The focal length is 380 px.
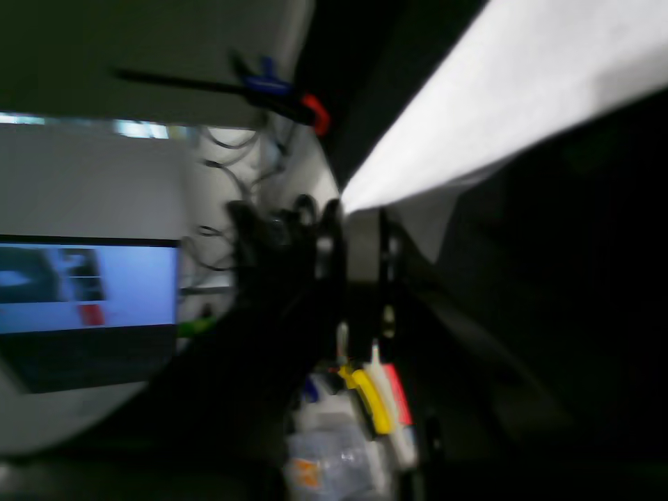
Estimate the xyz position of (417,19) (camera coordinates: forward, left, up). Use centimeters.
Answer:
(31.3, -7.1, 19.3)

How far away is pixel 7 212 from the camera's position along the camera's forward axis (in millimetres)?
1476

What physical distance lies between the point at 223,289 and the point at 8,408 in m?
0.862

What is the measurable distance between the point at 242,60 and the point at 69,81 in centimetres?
22.8

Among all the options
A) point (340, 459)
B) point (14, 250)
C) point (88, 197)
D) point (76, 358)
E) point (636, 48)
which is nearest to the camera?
point (636, 48)

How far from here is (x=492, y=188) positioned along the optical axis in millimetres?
263

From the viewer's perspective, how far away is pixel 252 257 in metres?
0.623

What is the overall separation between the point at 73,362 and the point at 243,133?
2.338 ft

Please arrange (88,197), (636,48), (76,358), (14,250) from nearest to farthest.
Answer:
(636,48) < (14,250) < (76,358) < (88,197)

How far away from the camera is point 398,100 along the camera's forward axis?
0.348m

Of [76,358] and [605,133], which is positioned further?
[76,358]

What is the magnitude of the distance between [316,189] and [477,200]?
291 mm

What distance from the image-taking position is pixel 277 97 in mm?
490

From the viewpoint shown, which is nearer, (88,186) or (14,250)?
(14,250)

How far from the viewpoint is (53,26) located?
47.1 centimetres

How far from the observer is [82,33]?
0.485 meters

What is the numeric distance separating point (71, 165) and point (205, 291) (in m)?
1.006

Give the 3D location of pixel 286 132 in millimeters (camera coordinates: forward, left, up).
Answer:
(609, 74, 188)

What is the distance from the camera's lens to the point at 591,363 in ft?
0.687

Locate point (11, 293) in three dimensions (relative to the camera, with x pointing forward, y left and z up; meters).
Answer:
(0.746, 0.608, -0.082)

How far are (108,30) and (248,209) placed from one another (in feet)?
1.099

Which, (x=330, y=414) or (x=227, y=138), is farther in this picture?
(x=227, y=138)

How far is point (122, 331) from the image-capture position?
3.057 ft
